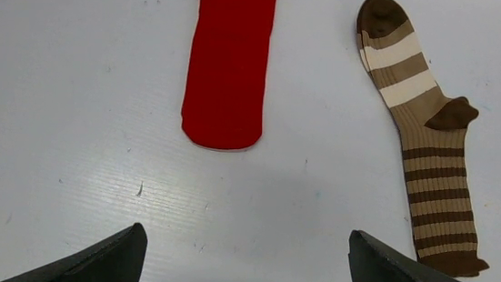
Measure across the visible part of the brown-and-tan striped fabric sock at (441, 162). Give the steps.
Real span ≈ 31.7 cm
Edges: (396, 3), (474, 276)
Span in the image = √((474 − 396)² + (276 − 3)²) = 284 px
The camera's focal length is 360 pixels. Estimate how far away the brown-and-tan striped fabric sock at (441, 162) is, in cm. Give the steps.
Distance = focal length × real span / span in the image = 360 × 31.7 / 284 = 40.2 cm
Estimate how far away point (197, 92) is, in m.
0.352
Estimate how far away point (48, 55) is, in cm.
33.0
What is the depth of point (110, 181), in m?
0.327
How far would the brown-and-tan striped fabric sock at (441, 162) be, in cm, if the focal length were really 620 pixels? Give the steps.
Distance = focal length × real span / span in the image = 620 × 31.7 / 284 = 69.2 cm
